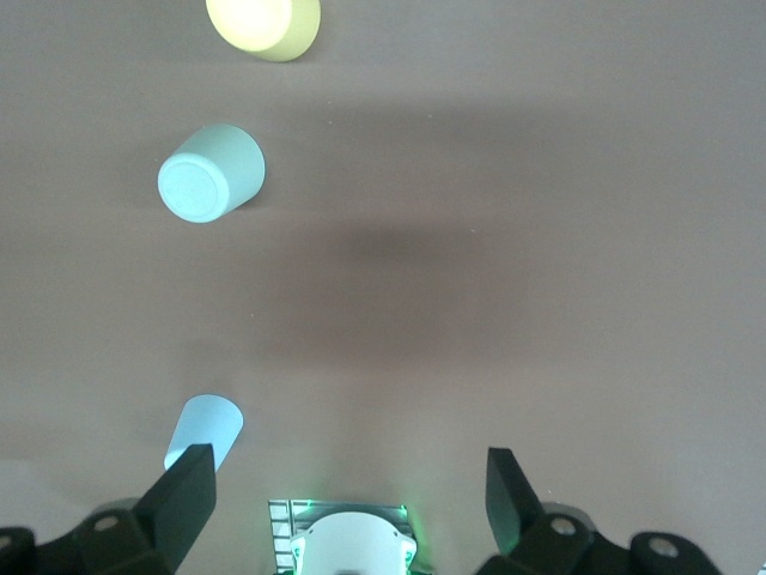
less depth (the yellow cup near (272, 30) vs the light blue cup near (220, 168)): the yellow cup
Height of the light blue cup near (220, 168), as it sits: 8.3cm
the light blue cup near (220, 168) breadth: 7.1cm
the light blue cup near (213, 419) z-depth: 54.0cm
